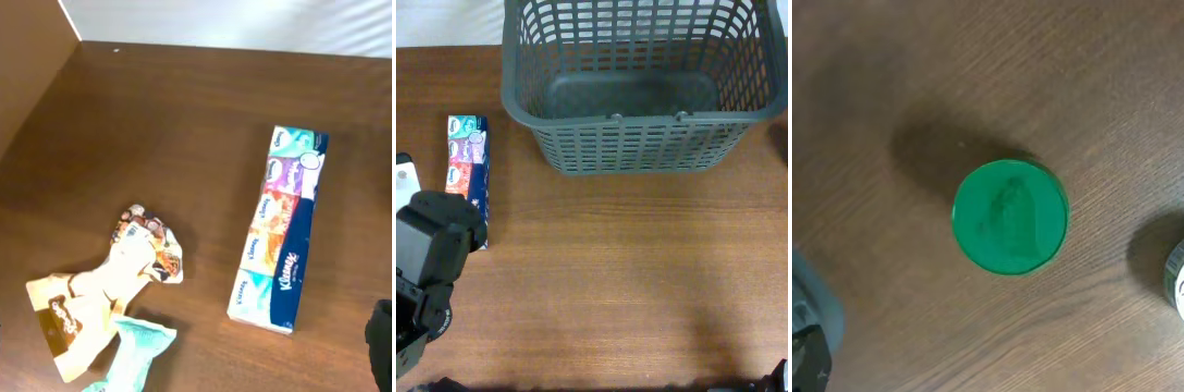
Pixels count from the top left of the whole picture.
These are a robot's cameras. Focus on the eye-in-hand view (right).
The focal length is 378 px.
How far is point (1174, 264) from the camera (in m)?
0.27
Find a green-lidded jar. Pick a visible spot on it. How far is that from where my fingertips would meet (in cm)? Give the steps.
Where the fingertips would meet: pixel (1024, 345), depth ≈ 9.5 cm
Green-lidded jar: pixel (1009, 217), depth ≈ 20.9 cm
Forward = object depth − fingertip depth = 20.9 − 9.5 = 11.4 cm
Right of the fingertips ≈ -0.9 cm
Down from the fingertips ≈ -2.9 cm
Total distance = √(forward² + right² + down²) = √(11.4² + (-0.9)² + (-2.9)²) = 11.8 cm
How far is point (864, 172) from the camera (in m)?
0.30
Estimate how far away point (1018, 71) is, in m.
0.28
